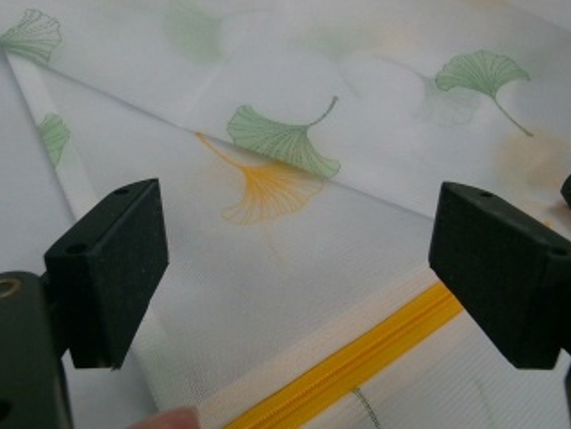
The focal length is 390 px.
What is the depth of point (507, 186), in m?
0.168
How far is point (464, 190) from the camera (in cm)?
9.5
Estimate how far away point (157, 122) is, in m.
0.172
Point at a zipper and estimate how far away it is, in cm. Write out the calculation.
Location: (359, 356)
Endpoints: (334, 355), (356, 387)
Size in the image = sqrt((356 - 334)^2 + (387 - 355)^2) = 39 px
Real size ≈ 1.2 cm
Depth = focal length * real size / size in the image = 390 * 1.2 / 39 = 12.0 cm
